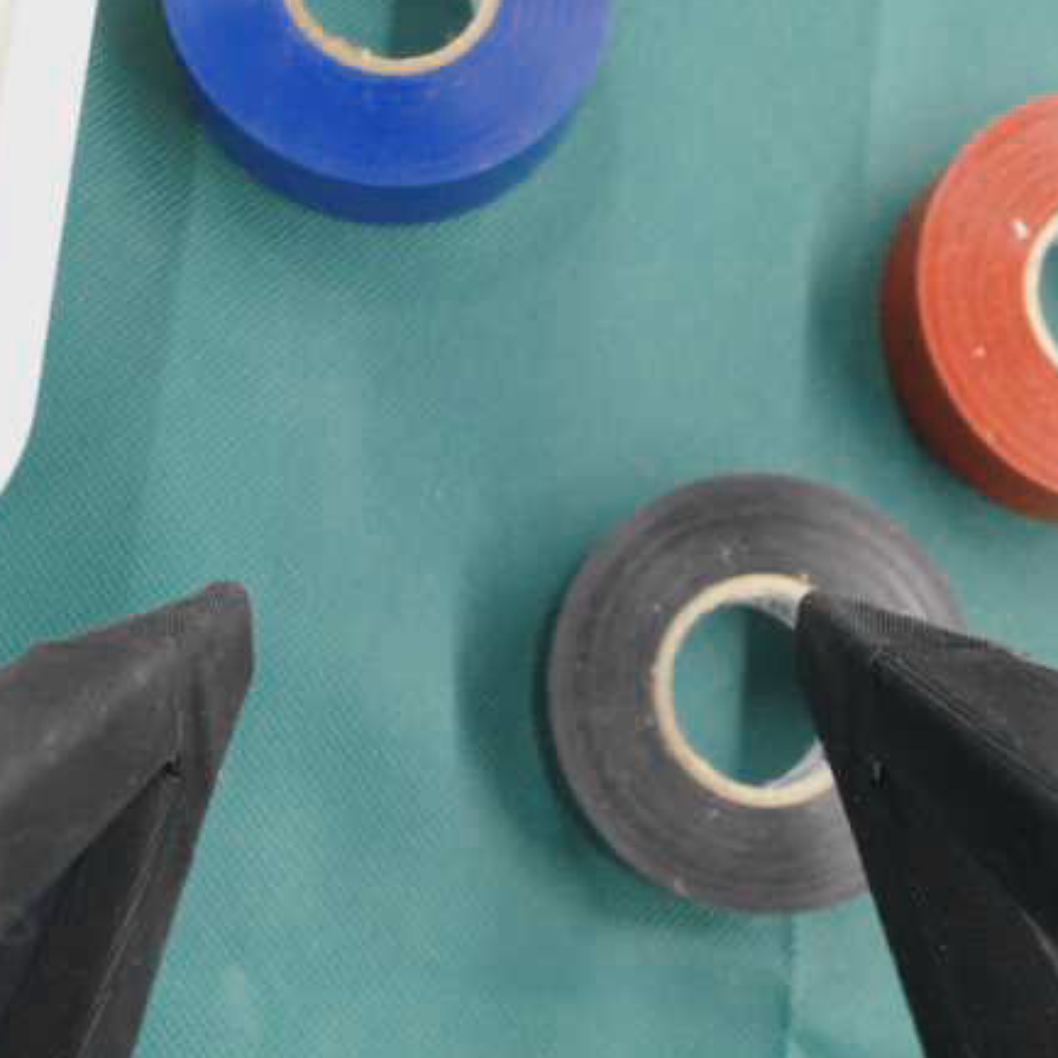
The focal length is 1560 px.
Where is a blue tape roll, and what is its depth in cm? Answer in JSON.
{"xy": [384, 145], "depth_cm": 25.1}
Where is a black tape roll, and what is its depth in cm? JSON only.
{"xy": [753, 538], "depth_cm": 24.9}
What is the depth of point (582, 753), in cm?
24.1
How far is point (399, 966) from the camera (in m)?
0.25
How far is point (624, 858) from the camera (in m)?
0.24
